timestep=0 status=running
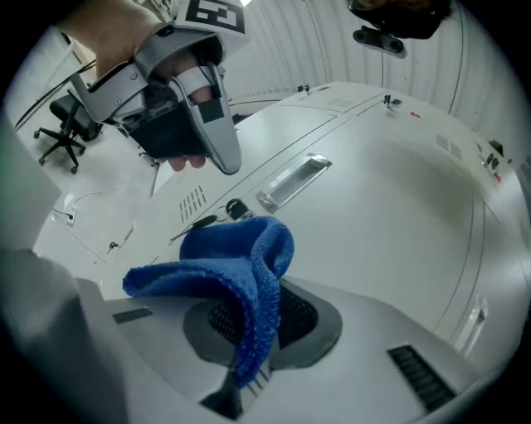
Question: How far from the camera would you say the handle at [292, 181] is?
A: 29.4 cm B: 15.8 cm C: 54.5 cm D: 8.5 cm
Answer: B

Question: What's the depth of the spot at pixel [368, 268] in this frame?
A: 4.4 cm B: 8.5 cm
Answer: B

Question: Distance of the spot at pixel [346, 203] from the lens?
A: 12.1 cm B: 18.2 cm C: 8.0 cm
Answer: A

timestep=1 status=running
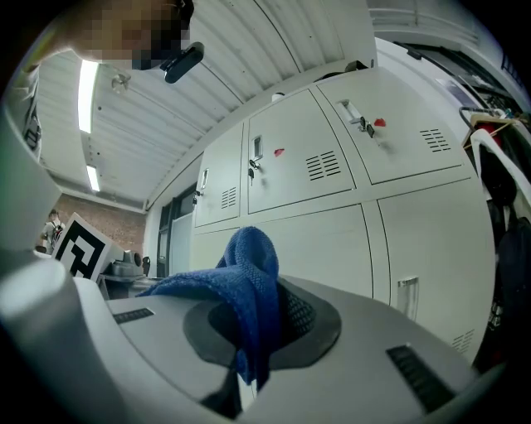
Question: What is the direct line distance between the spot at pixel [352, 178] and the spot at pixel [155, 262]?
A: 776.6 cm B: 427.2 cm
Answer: B

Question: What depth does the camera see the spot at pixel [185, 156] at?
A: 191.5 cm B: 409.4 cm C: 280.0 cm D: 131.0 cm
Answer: A

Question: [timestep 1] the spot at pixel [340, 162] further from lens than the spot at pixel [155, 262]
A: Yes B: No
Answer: B

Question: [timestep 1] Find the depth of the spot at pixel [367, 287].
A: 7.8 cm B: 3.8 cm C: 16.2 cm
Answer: C

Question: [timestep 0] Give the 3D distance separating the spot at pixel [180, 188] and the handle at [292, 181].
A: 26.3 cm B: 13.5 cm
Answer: A

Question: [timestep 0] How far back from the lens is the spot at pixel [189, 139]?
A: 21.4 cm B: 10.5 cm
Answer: B

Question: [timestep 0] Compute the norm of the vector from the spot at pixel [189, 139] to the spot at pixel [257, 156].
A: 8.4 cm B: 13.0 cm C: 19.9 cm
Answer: B

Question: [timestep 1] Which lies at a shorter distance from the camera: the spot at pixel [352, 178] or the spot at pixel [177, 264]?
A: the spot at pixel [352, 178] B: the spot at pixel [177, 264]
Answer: A

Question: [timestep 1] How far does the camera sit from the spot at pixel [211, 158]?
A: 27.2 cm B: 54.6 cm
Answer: B

